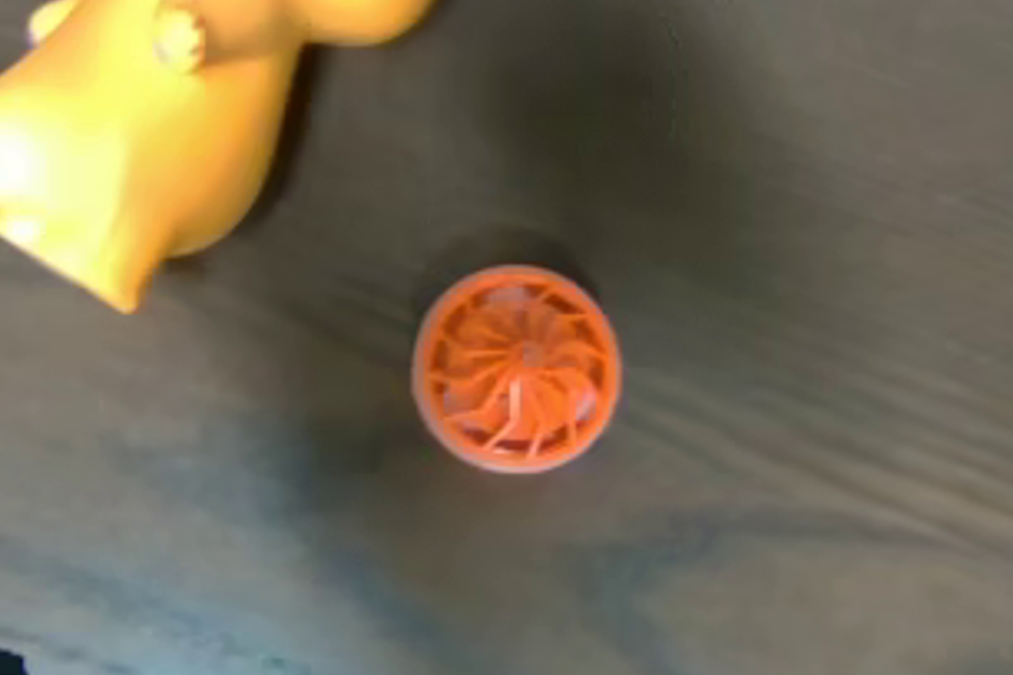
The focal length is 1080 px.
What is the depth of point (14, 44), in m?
0.28
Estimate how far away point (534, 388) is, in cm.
26.3
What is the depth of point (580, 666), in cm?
27.8
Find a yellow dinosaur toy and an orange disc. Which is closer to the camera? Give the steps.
Yellow dinosaur toy: at (107, 147), depth ≈ 22.4 cm
Orange disc: at (518, 345), depth ≈ 26.4 cm
Comparison: 22.4 < 26.4
Closer to the camera: yellow dinosaur toy
